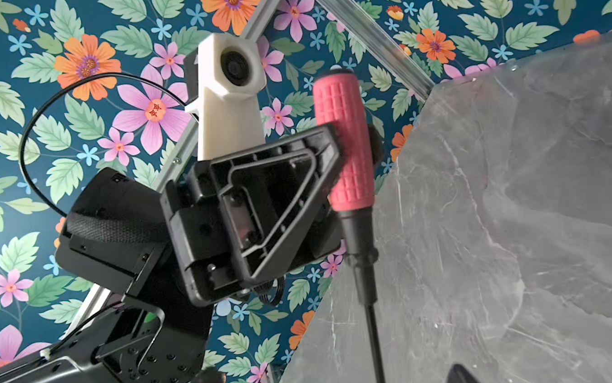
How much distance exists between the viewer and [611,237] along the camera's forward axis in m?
0.262

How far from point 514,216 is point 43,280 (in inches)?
31.82

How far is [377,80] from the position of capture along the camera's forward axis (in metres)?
0.723

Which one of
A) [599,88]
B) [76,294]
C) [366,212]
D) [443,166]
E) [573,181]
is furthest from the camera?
[76,294]

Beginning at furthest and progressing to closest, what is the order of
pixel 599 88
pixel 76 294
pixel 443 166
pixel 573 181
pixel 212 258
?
pixel 76 294
pixel 443 166
pixel 599 88
pixel 573 181
pixel 212 258

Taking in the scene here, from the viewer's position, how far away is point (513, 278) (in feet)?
1.064

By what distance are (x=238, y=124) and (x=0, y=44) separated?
24.33 inches

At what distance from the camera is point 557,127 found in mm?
366

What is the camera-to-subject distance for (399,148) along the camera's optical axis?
0.762 meters

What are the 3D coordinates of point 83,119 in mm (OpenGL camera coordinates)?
(-410, 123, -606)

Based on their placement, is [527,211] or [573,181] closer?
[573,181]

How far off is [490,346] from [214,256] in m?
0.316

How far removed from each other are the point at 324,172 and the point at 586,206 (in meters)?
0.331

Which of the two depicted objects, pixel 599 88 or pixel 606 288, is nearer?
pixel 606 288

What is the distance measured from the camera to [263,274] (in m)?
0.139

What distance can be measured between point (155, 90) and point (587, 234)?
0.700 metres

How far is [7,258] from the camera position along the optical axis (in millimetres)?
602

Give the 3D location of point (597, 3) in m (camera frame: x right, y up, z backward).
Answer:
(0.357, 0.216, -0.355)

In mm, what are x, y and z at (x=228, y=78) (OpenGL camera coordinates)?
(-47, 65, -197)

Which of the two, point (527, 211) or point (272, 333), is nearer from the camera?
point (527, 211)

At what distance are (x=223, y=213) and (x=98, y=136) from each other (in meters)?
0.583

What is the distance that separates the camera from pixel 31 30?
571 mm

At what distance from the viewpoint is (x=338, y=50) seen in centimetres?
69.5
